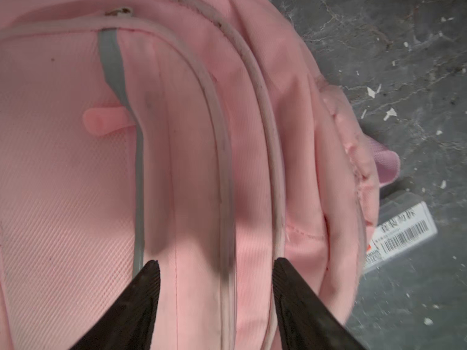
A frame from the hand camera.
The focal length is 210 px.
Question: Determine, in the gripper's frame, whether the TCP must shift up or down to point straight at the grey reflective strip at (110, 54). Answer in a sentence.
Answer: To aim directly at the grey reflective strip at (110, 54), the end effector must shift, in its own frame, up.

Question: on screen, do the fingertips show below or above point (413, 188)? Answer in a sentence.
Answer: In the photo, the fingertips are below point (413, 188).

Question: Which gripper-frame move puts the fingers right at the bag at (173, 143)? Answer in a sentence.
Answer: 2.1 cm left, 4.7 cm up and 3.7 cm forward to get there.

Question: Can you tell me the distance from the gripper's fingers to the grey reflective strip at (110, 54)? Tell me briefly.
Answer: 10.8 cm in a straight line.

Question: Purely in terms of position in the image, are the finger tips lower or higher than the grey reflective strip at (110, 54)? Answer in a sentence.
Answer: The finger tips are lower in the image.

